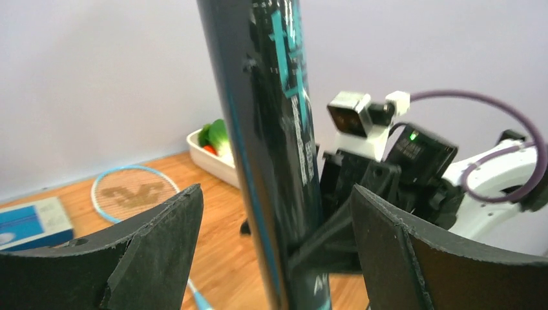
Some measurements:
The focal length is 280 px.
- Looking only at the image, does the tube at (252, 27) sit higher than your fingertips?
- yes
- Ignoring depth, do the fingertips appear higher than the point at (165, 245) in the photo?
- yes
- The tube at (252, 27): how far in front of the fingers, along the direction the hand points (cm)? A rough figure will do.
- 8 cm
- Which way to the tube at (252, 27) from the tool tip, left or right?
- left
